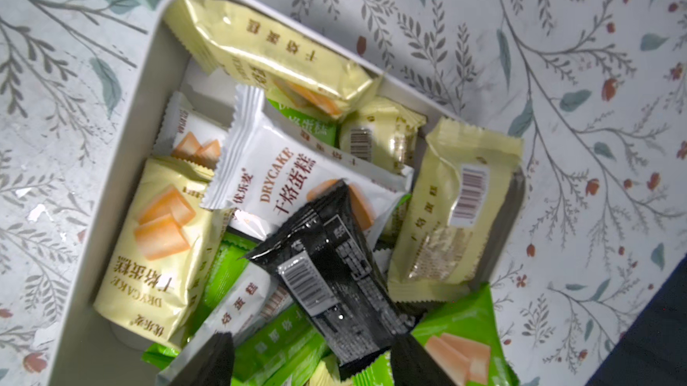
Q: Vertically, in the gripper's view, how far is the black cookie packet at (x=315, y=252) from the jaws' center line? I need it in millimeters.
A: 21 mm up.
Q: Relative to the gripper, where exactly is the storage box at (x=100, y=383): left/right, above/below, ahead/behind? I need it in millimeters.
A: 108 mm to the left; 47 mm down; 14 mm forward.
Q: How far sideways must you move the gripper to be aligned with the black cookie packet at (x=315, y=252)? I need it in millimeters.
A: 1 mm to the left.
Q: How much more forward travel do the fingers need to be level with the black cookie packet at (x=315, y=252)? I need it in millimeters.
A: 24 mm.
